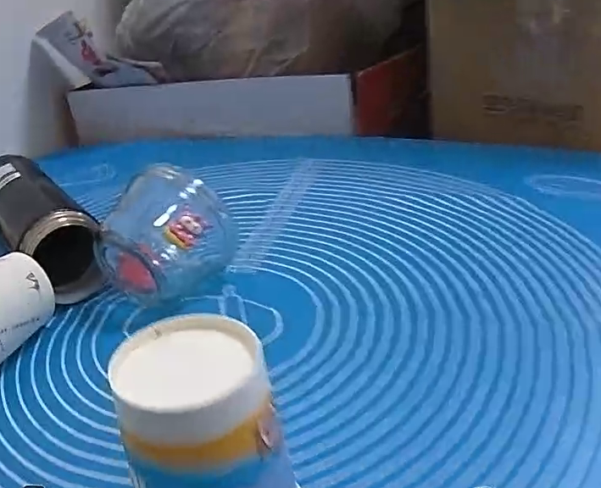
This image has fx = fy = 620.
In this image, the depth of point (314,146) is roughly 66cm.
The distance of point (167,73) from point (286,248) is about 37cm.
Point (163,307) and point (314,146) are 32cm apart.
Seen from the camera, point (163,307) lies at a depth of 39cm.
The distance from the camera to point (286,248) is 46cm.
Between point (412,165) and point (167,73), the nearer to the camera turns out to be point (412,165).
